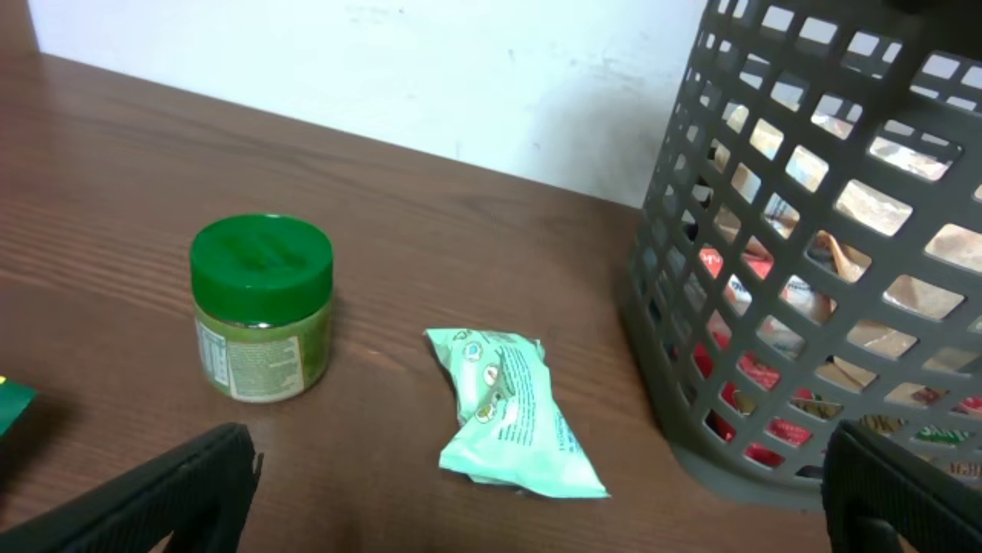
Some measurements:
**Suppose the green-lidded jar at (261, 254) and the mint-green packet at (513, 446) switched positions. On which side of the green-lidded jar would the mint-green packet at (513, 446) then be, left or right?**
left

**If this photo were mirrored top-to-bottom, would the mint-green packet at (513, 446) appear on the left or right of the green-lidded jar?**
right

